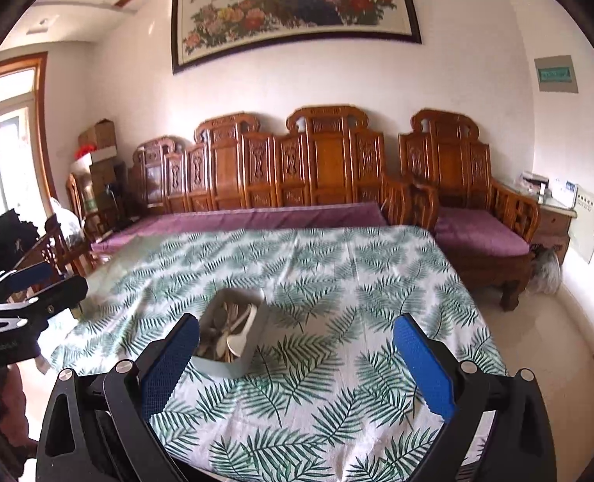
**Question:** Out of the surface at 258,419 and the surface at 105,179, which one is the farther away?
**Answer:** I think the surface at 105,179.

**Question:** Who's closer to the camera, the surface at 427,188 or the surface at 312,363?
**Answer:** The surface at 312,363 is nearer.

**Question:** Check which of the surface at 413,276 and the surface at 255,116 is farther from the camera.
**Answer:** The surface at 255,116 is farther.

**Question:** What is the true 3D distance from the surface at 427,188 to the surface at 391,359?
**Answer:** About 0.798 metres apart.

